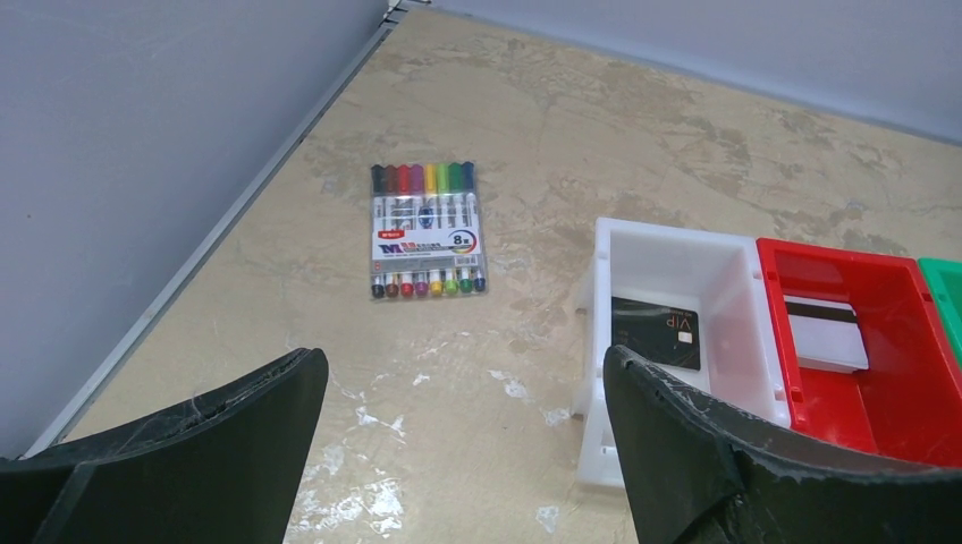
Q: If the marker pack seen at (424, 232) were turned to face toward the silver-grey card seen at (828, 334), which way would it face in the image, right or left?
A: Right.
Q: If the hand sits mid-frame, which side of it, right or left, has more room to spare because of the black card seen at (656, 331)?
A: Left.
Q: Of the black card seen at (656, 331) and the silver-grey card seen at (828, 334), how many sit further right in the photo than the silver-grey card seen at (828, 334): none or one?
A: None.
